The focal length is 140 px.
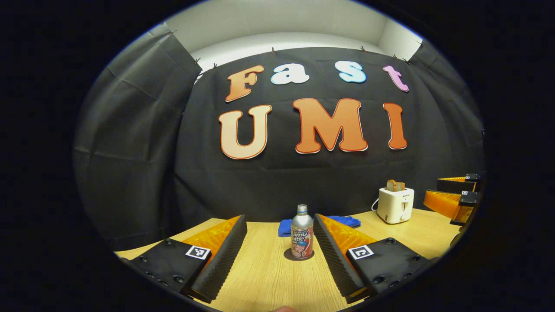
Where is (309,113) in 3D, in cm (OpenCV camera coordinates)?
(15.7, -24.7, 63.5)

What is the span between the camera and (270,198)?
2.070ft

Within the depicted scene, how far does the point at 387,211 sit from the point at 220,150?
89.0cm

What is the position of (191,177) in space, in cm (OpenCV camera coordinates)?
(-49.3, 12.4, 68.4)

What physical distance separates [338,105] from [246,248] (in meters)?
0.817

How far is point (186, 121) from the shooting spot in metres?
0.774

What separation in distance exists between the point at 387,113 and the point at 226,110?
0.968 metres

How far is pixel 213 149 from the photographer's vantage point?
706mm

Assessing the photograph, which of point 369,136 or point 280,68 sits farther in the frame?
point 280,68

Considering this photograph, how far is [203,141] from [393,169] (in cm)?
108.0

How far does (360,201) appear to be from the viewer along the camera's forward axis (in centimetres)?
60.0

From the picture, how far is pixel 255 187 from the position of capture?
0.641m

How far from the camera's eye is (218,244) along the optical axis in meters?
0.081

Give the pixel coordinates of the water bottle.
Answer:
(301, 232)

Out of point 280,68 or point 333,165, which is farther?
point 280,68

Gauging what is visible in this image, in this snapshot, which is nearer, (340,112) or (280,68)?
(340,112)

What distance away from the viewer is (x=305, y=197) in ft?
2.008

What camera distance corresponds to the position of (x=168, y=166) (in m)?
0.635
